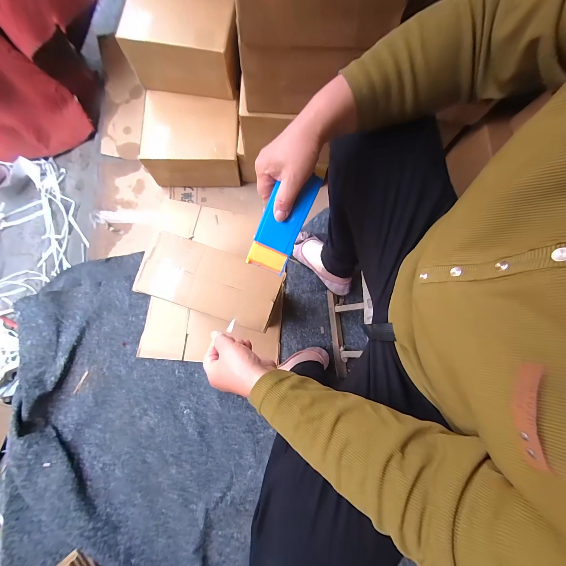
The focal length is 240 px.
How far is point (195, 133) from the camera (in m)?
0.685
